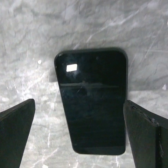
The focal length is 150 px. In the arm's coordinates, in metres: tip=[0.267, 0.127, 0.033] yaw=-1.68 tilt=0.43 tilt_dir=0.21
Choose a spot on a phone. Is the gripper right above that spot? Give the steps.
Phone: at (93, 101)
Spot straight below the gripper: (82, 92)
Gap right in the image ≈ 0.011 m
Gap up in the image ≈ -0.012 m
Image right, in the arm's axes = (cos(yaw), sin(yaw)) = (cos(-1.68), sin(-1.68)) = (-0.109, -0.994)
Image up, in the arm's axes = (-sin(yaw), cos(yaw)) = (0.994, -0.109)
Move = gap right × image right + gap up × image up = 0.011 × (-0.109, -0.994) + (-0.012) × (0.994, -0.109) = (-0.013, -0.010) m
New position = tip + move = (0.267, 0.127) + (-0.013, -0.010) = (0.254, 0.117) m
Length of the move = √((-0.013)² + (-0.010)²) = 0.016 m
Lined up (within 0.02 m)? 0.016 < 0.02, so yes
